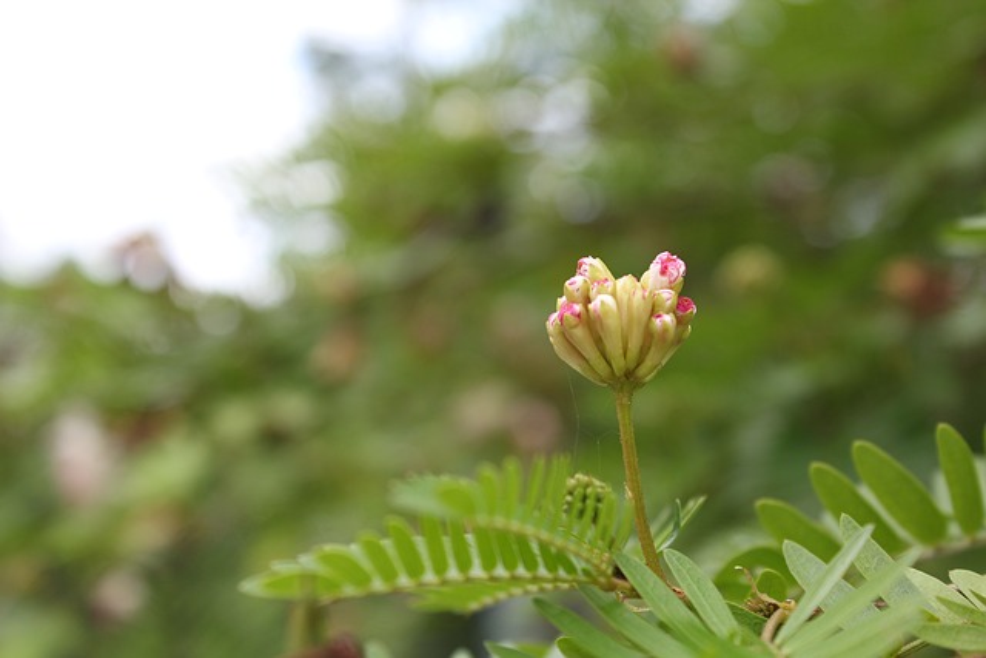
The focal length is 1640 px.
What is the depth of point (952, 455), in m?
0.217
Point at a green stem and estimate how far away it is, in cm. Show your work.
Pixel: (635, 478)
Edges: (620, 389), (663, 580)
Span in the image = sqrt((663 - 620)^2 + (580 - 389)^2) = 196 px
True span: about 2.2 cm
Distance = focal length * true span / span in the image = 1640 * 2.2 / 196 = 18.4 cm
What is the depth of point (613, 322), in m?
0.186
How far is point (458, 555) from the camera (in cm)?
19.9
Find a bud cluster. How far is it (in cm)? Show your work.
Pixel: (621, 321)
Edges: (555, 349), (687, 298)
Span in the image = sqrt((687 - 555)^2 + (349 - 298)^2) = 142 px
True span: about 1.6 cm
Distance = focal length * true span / span in the image = 1640 * 1.6 / 142 = 18.5 cm
